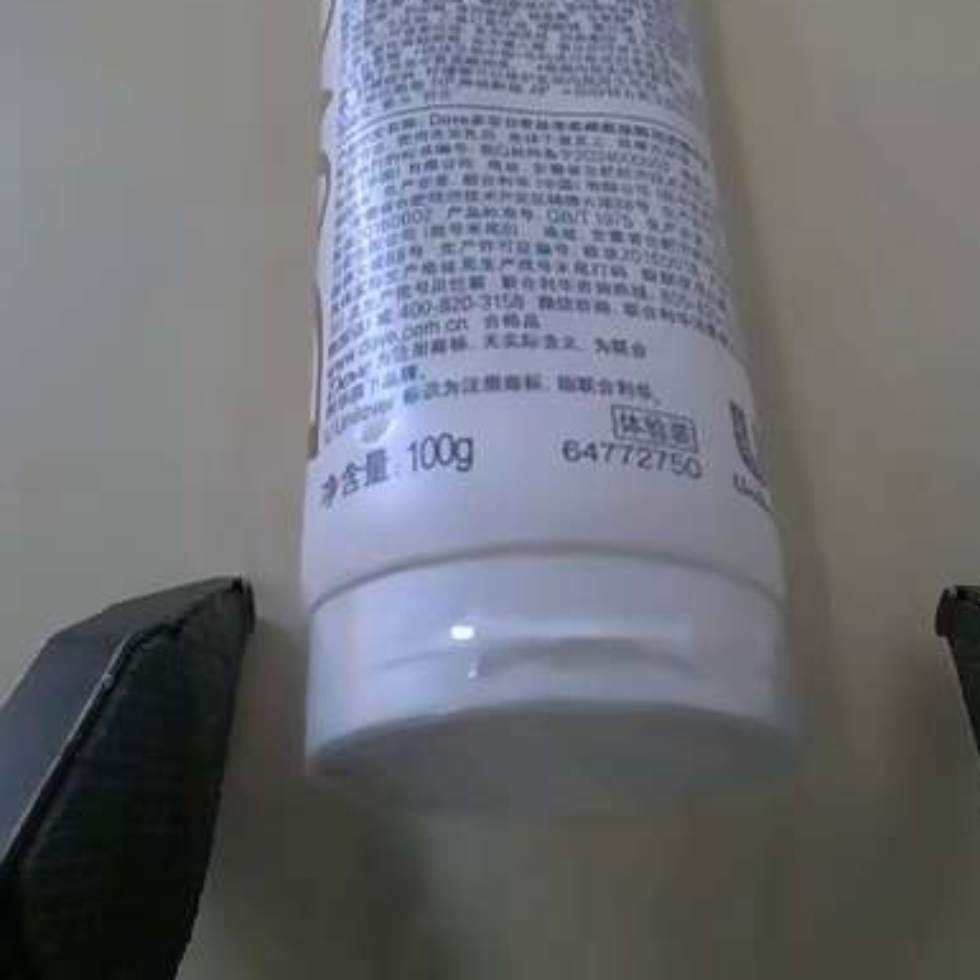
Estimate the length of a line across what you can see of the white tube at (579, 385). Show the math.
True size ≈ 4.2 cm
Edge pixels: (314, 385), (747, 385)
Apparent size = 747 - 314 = 433 px
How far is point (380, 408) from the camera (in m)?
0.091
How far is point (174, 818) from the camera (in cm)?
7.7
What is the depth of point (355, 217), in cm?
10.4
